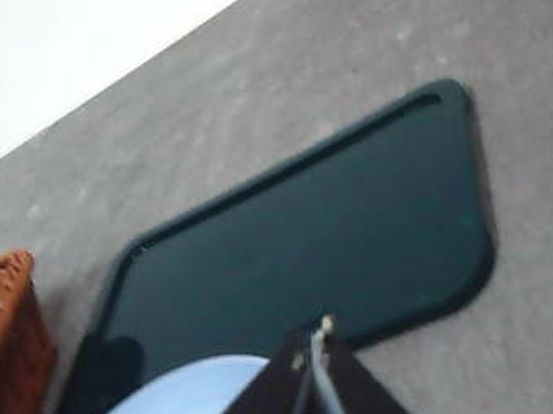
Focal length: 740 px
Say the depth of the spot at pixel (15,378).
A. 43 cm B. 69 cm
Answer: A.
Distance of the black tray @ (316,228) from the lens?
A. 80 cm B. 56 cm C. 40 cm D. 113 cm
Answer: C.
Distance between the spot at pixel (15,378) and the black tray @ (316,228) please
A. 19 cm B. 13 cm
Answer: A.
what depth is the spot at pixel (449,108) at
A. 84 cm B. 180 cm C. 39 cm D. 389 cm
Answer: C.
